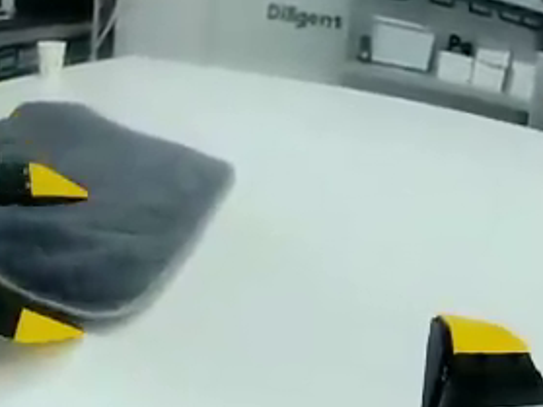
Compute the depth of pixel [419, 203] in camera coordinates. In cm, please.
50.7 centimeters
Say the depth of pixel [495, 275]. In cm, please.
37.3 centimeters
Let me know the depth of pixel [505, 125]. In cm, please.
107.6 centimeters
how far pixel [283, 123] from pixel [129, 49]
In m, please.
2.515 meters
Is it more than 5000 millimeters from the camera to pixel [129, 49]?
nope
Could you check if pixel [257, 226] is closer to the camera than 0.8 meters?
yep
